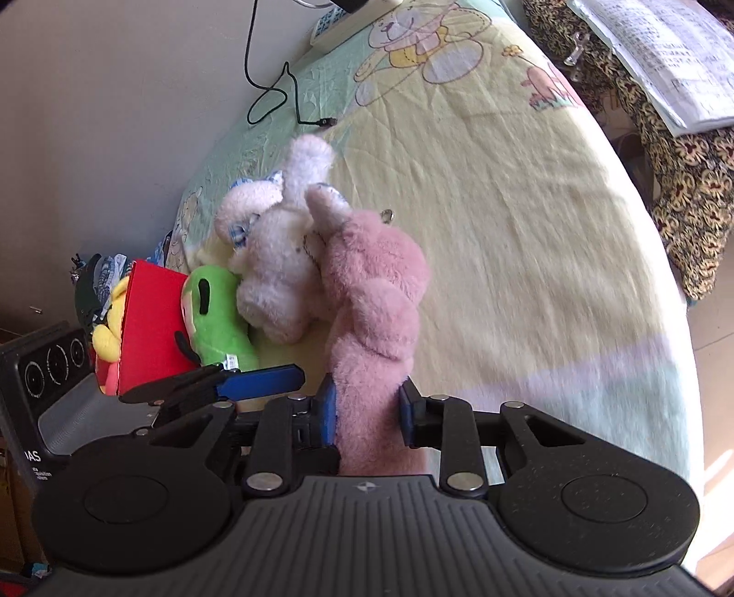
pixel (449, 157) distance to camera (centimetres) = 23
nearer of pixel (417, 191) and pixel (140, 422) = pixel (140, 422)
est. distance pixel (629, 313) to pixel (159, 401) (centimetres) = 27
closer one (pixel (435, 113), pixel (147, 253)) = pixel (435, 113)
